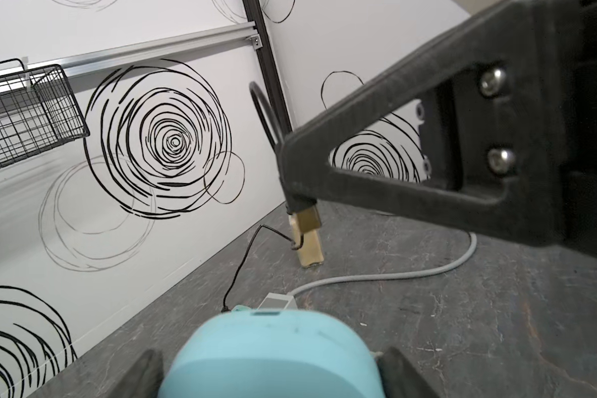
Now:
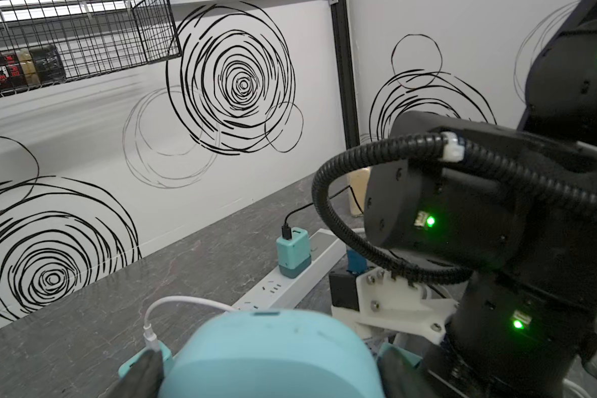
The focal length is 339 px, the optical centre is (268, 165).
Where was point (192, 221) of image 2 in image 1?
[134, 300]
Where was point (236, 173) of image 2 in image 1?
[178, 236]
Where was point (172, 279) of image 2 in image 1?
[110, 384]
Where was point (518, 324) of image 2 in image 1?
moved
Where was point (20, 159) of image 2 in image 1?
out of view
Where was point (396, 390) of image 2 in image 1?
on the gripper
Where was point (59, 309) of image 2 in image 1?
out of view
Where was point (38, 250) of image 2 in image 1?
out of view
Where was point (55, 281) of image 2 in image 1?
out of view
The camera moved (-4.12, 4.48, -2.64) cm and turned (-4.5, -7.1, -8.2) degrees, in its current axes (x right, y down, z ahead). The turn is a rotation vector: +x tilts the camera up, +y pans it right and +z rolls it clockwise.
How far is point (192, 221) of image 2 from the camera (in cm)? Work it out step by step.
Match in image 1: (134, 300)
Lens distortion: small, but non-square pixels can throw off triangulation
Estimated depth ~ 71.8 cm
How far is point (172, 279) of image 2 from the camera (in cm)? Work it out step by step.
Match in image 1: (110, 384)
Lens distortion: small, but non-square pixels can throw off triangulation
Estimated depth ~ 53.9 cm
